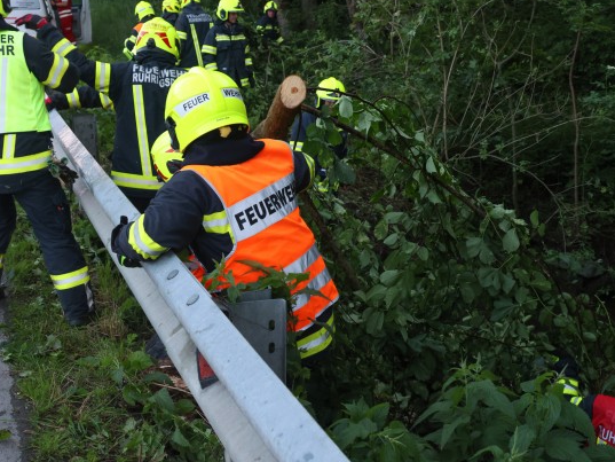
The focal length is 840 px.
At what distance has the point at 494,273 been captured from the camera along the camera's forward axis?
3966mm

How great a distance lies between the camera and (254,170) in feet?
11.1

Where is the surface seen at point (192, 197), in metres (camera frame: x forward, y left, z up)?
(3.13, 0.43, 0.12)

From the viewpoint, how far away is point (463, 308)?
4.19m

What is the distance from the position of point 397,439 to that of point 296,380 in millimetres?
761

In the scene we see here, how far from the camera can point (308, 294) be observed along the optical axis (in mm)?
2904

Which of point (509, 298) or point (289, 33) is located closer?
point (509, 298)

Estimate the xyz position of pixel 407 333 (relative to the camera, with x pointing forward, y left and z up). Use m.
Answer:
(3.84, -0.45, -0.46)

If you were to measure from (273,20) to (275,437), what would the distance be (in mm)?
14355

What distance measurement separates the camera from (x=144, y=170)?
5905 mm

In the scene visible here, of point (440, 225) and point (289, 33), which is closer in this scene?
point (440, 225)

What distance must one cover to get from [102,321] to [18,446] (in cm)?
120

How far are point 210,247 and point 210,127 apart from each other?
1.55 feet

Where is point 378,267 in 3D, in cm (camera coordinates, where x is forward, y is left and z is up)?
(462, -39, -20)

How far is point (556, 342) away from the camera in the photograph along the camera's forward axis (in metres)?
4.59

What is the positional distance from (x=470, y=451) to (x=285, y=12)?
16.8m

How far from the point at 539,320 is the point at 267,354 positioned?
85.8 inches

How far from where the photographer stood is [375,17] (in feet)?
32.7

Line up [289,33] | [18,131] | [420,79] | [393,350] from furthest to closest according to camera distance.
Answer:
[289,33], [420,79], [18,131], [393,350]

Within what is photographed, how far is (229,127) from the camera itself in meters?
3.36

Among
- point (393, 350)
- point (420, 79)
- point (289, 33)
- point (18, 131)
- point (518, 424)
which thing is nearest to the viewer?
point (518, 424)

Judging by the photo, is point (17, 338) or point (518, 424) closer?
point (518, 424)

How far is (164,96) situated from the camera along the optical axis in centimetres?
585
